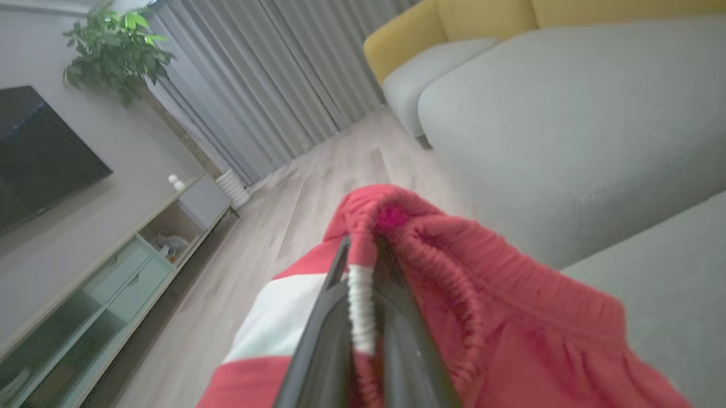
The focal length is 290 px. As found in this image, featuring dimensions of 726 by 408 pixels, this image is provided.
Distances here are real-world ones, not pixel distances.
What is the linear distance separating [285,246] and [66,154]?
1565mm

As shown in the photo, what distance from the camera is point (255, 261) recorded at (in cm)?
170.6

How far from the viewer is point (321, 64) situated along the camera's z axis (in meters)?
3.163

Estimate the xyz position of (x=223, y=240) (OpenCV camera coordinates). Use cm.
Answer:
(-114.1, 29.7, 237.6)

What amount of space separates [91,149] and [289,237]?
1.585 m

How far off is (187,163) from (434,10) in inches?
102.97

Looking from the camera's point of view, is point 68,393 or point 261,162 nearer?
point 68,393

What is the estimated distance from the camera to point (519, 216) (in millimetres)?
513

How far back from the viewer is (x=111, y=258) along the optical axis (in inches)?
59.63

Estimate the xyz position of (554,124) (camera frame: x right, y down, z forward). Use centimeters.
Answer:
(34.7, -14.5, 53.0)

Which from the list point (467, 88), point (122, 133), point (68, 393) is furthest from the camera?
point (122, 133)

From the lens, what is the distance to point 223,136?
3.416m

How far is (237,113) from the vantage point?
3326mm

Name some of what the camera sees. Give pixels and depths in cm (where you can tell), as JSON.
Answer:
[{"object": "TV cabinet", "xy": [118, 279], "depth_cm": 149.6}, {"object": "garment", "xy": [490, 308]}]

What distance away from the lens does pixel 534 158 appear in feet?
1.650

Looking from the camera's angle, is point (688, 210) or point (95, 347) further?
point (95, 347)

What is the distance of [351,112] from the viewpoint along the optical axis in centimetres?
336.6

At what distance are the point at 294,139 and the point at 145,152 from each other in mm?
1475
